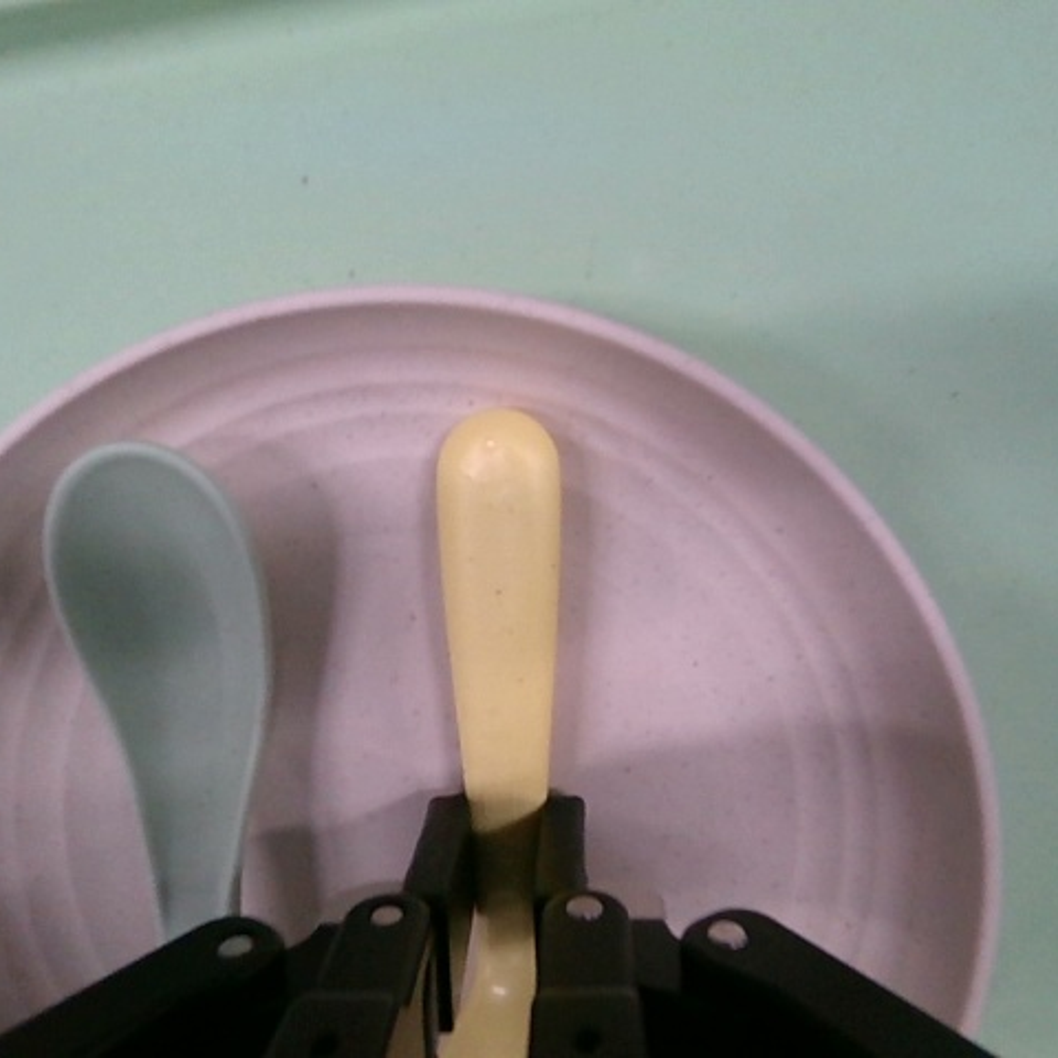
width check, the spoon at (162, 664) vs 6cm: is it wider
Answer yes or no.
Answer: No
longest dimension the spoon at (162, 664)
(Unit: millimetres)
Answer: The object referred to as the spoon at (162, 664) is roughly 72mm long.
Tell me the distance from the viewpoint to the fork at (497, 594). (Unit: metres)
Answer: Along the camera's viewing axis, the fork at (497, 594) is 0.143m out.
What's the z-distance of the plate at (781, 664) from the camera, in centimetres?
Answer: From the viewpoint of this photo, the plate at (781, 664) is 16.0cm away.
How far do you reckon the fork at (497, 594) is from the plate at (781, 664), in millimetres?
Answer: The segment joining the fork at (497, 594) and the plate at (781, 664) has a length of 57mm.
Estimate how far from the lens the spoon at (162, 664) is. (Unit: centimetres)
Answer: In camera coordinates, the spoon at (162, 664) has a depth of 14.6cm.
